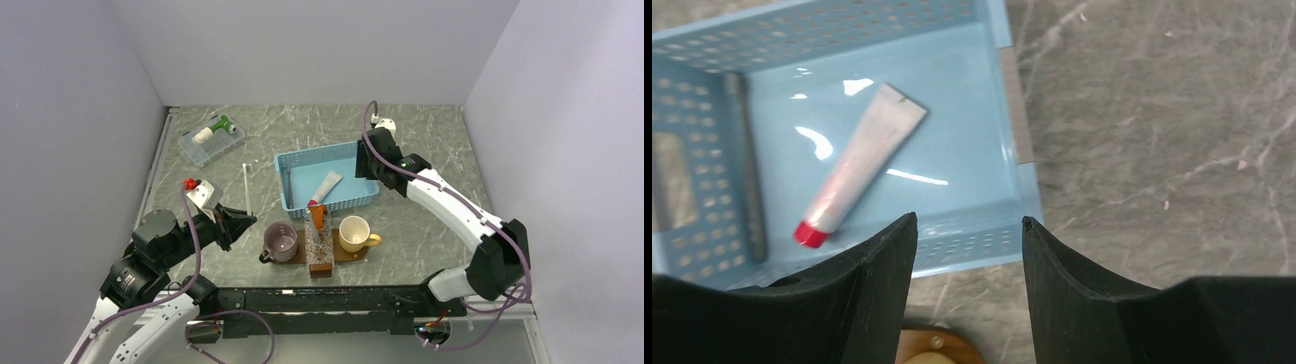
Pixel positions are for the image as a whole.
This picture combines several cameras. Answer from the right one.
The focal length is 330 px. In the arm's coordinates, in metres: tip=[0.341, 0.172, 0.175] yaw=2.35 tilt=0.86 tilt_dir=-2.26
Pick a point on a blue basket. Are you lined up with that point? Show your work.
Blue basket: pixel (698, 46)
Going straight down, the gripper lands at: (993, 197)
Gap right in the picture ≈ -0.229 m
Gap up in the picture ≈ 0.122 m
Picture right, in the arm's axes = (cos(yaw), sin(yaw)) = (cos(2.35), sin(2.35)) = (-0.703, 0.711)
Picture up, in the arm's axes = (-sin(yaw), cos(yaw)) = (-0.711, -0.703)
Move = gap right · picture right + gap up · picture up = -0.229 · (-0.703, 0.711) + 0.122 · (-0.711, -0.703) = (0.074, -0.249) m
Target = tip + move = (0.341, 0.172) + (0.074, -0.249) = (0.415, -0.077) m
Distance to move = √(0.074² + (-0.249)²) = 0.260 m
Lined up (within 0.02 m)? 0.260 ≥ 0.02, so no
